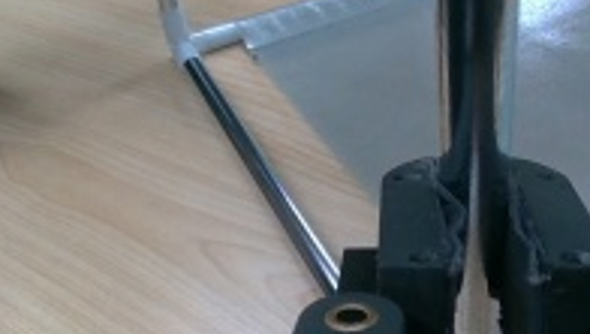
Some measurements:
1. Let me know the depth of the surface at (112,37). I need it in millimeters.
382 mm
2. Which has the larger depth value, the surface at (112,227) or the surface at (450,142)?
The surface at (112,227)
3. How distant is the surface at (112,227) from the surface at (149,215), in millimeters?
13 mm
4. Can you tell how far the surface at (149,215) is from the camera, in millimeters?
254 mm
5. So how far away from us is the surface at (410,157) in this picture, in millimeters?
251 mm
